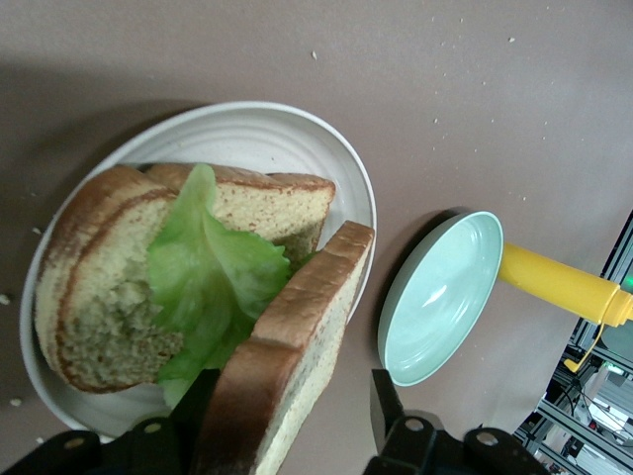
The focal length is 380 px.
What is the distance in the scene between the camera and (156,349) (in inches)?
7.23

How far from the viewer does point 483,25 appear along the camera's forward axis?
30.6 centimetres

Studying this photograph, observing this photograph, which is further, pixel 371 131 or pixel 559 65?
pixel 559 65

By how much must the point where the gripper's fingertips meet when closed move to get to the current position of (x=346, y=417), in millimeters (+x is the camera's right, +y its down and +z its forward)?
(39, 126, 246)

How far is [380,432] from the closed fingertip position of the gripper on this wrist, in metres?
0.05

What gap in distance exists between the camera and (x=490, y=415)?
873mm

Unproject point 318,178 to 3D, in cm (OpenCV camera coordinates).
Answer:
(0.0, -3.8, 23.0)

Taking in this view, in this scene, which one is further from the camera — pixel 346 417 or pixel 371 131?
pixel 346 417

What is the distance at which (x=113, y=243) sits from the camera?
0.467 ft

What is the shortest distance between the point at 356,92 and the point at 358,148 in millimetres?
38

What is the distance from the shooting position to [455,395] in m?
0.64

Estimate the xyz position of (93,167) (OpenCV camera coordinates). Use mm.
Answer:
(-99, -32, 166)

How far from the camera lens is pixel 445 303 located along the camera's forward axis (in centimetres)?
45.3

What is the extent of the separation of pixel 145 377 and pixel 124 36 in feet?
0.51

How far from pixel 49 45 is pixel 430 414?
62.2 cm

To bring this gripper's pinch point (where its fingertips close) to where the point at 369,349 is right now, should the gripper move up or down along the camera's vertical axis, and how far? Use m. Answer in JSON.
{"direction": "down", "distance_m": 0.047}

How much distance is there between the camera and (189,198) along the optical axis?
160mm

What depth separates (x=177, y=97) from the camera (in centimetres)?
17.8

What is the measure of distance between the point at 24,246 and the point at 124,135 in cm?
6.3

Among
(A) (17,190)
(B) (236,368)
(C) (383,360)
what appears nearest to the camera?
(B) (236,368)

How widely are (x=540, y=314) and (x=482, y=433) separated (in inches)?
33.16

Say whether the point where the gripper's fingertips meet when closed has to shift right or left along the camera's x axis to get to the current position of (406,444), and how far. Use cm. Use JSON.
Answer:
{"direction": "right", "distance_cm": 3.4}

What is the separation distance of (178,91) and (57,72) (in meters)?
0.05

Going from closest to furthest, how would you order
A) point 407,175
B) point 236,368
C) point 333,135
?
1. point 236,368
2. point 333,135
3. point 407,175

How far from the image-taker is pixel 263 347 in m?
0.12

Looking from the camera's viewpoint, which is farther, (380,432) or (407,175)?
(407,175)

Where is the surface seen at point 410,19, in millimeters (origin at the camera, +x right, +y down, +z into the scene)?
(61, -148, 253)
